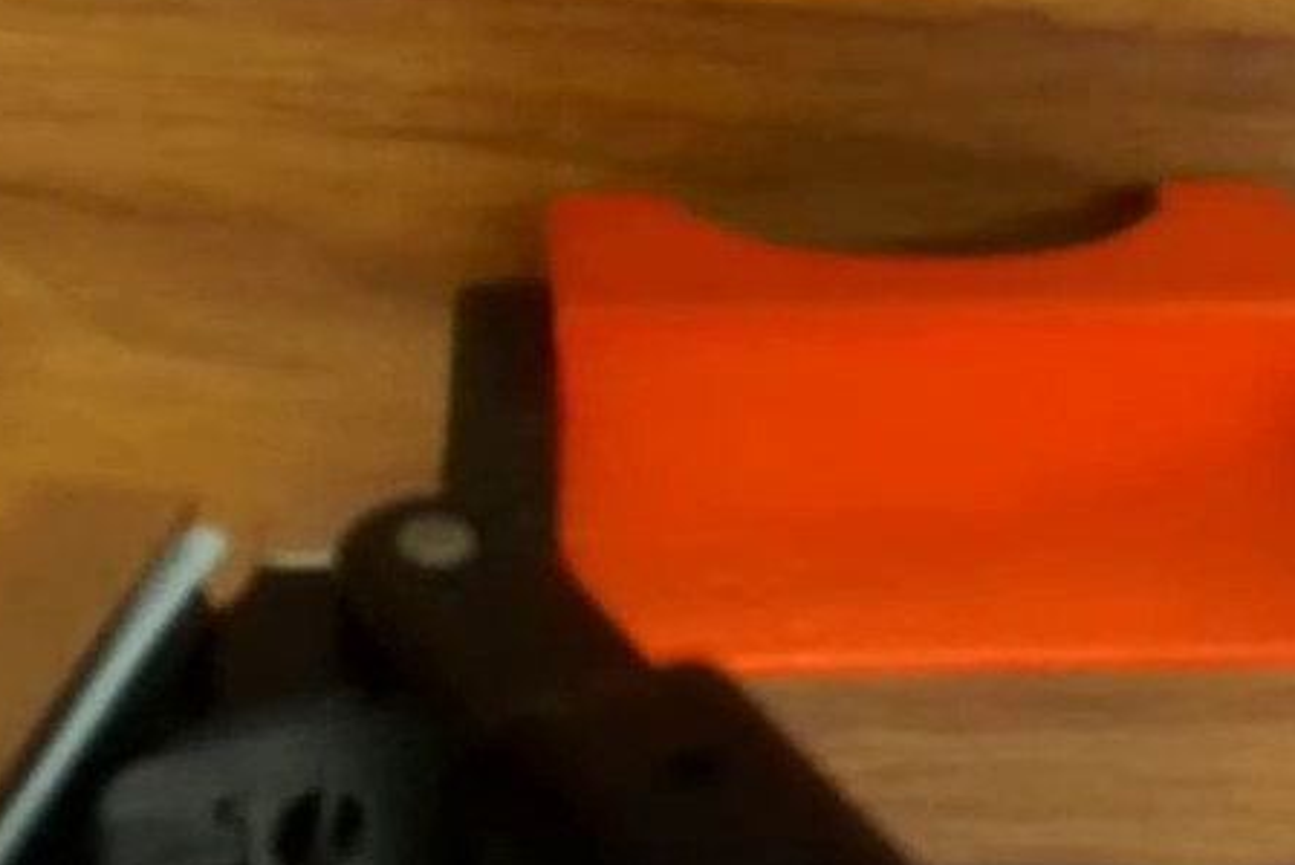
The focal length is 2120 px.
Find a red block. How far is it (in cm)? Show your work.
Pixel: (975, 473)
Edges: (973, 254), (981, 674)
Apparent size = √((981 − 973)² + (674 − 254)²) = 420 px
Physical size ≈ 3.1 cm
Distance from the camera = focal length × physical size / apparent size = 2120 × 3.1 / 420 = 15.6 cm
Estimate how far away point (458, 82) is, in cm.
17.8
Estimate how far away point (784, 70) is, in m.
0.178
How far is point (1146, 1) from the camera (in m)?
0.177
